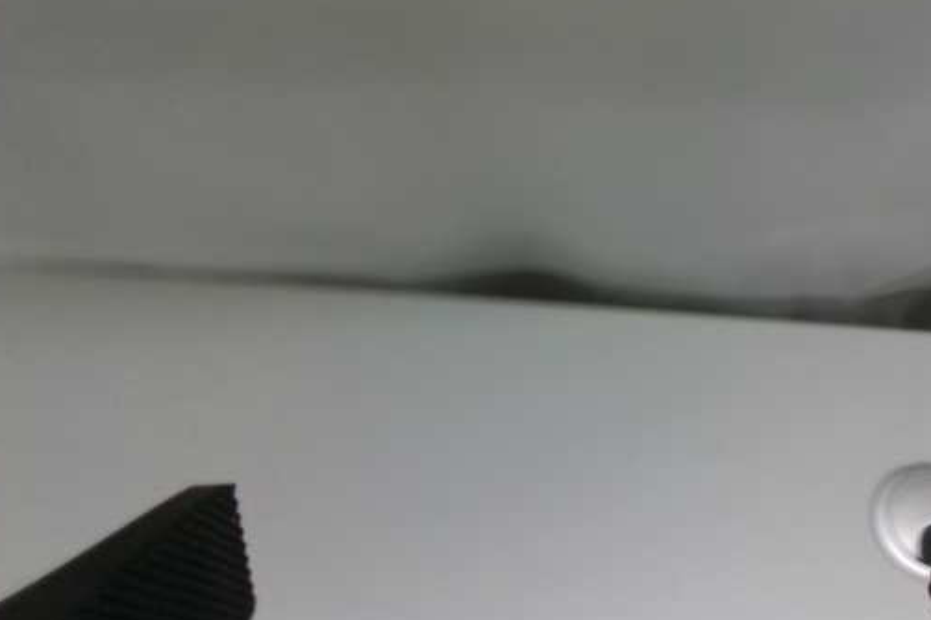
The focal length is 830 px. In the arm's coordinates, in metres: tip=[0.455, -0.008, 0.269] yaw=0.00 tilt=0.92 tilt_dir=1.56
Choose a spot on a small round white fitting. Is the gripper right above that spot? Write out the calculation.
Small round white fitting: at (915, 517)
Spot straight below the gripper: below the image
Gap right in the image ~ 0.158 m
Gap up in the image ~ 0.095 m
Image right, in the arm's axes = (cos(yaw), sin(yaw)) = (cos(0.00), sin(0.00)) = (1.000, 0.000)
Image up, in the arm's axes = (-sin(yaw), cos(yaw)) = (0.000, 1.000)
Move = gap right * image right + gap up * image up = 0.158 * (1.000, 0.000) + 0.095 * (0.000, 1.000) = (0.158, 0.095) m
Target = tip + move = (0.455, -0.008) + (0.158, 0.095) = (0.613, 0.087) m
Distance to move = sqrt(0.158**2 + 0.095**2) = 0.184 m
Lined up (within 0.02 m)? 0.184 >= 0.02, so no
